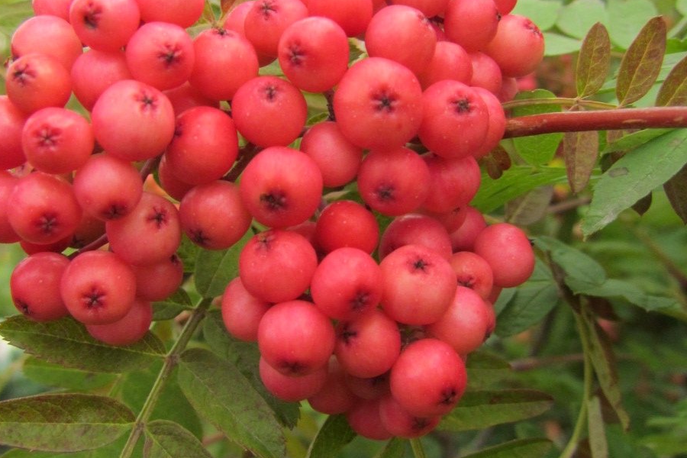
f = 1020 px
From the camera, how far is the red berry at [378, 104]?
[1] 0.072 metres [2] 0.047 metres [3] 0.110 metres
3
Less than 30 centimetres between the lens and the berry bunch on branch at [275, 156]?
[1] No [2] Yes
2
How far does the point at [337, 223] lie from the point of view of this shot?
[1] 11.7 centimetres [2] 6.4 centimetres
1
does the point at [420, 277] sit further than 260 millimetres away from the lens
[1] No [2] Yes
1
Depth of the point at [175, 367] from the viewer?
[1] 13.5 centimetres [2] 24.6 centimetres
1
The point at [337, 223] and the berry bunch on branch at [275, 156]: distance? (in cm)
1.2 centimetres.
